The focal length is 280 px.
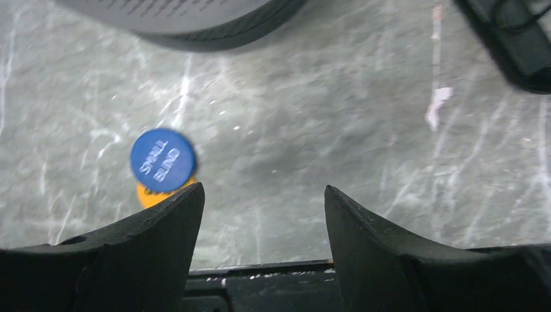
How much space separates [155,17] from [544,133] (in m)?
0.278

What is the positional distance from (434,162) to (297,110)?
4.51 inches

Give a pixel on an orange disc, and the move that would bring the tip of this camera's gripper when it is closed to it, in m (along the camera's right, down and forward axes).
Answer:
[148, 194], offset (-0.095, 0.012, 0.075)

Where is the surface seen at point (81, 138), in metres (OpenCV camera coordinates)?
(-0.151, -0.015, 0.218)

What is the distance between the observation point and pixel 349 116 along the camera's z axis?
21.1cm

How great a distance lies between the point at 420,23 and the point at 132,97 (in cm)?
21.6

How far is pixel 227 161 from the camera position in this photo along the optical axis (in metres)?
0.220

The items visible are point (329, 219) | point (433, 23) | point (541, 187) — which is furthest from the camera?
point (541, 187)

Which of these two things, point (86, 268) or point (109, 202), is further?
point (109, 202)

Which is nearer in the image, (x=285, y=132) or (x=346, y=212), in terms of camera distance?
(x=346, y=212)

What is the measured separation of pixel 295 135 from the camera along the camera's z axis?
0.215m

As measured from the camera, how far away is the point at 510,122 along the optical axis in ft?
0.688

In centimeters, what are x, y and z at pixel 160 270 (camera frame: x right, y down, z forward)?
(-3.8, 3.8, 9.4)

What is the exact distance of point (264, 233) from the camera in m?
0.233

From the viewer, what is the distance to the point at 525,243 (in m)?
0.231

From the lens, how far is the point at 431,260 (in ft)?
0.160

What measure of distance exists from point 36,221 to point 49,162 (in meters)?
0.056

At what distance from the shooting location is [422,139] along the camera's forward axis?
214 mm
